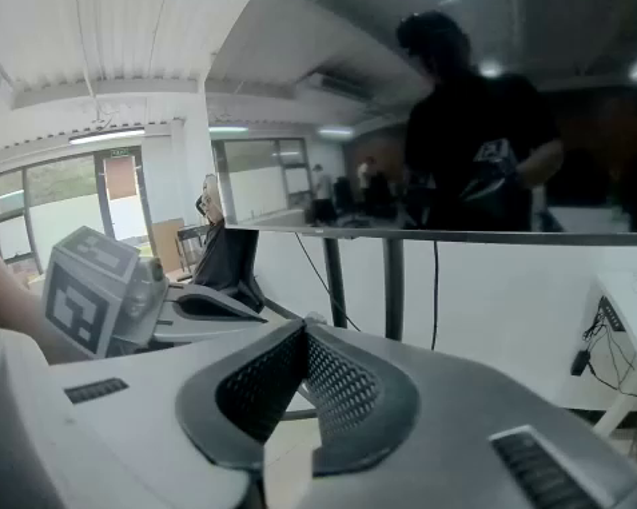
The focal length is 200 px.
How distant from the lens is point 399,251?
47.0 centimetres

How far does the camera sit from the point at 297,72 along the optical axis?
0.30m

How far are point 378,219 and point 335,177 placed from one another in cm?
10.7

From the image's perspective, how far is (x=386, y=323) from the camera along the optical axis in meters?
0.55

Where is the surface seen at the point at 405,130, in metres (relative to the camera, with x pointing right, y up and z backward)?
(0.117, 0.159, -0.222)

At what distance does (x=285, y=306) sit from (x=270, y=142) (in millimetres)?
1641

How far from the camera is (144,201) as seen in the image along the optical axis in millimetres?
2749

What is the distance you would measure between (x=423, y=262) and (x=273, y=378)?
2.863 ft

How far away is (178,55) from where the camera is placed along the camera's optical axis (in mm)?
1340

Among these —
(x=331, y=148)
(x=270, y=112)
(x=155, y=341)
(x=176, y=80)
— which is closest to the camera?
(x=155, y=341)

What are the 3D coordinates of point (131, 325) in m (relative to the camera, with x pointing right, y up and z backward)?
(-0.140, -0.060, -0.118)

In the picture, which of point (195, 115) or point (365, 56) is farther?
point (195, 115)

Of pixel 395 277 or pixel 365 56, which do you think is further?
pixel 395 277

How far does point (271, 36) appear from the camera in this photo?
29.9 cm

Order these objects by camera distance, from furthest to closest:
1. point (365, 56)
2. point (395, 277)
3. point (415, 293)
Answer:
point (415, 293), point (395, 277), point (365, 56)

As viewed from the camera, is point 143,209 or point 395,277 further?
point 143,209

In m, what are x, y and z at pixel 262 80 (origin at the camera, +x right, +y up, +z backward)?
(-0.136, 0.422, -0.373)

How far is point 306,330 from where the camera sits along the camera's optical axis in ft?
0.33

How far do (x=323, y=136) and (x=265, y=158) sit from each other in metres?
0.21

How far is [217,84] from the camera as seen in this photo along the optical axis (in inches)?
21.84

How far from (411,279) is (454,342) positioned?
0.37 m

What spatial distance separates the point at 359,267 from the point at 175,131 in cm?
395.0

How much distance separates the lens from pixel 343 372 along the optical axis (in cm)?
8.0
